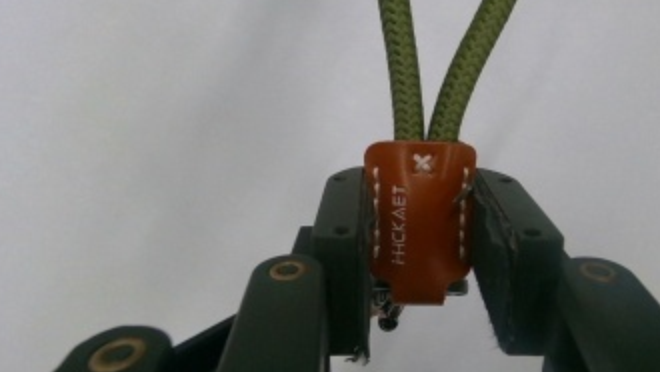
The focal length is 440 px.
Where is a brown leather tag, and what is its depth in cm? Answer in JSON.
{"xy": [419, 173], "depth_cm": 9.5}
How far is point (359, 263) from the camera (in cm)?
7.8
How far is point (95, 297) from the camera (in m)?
0.210
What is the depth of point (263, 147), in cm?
22.2
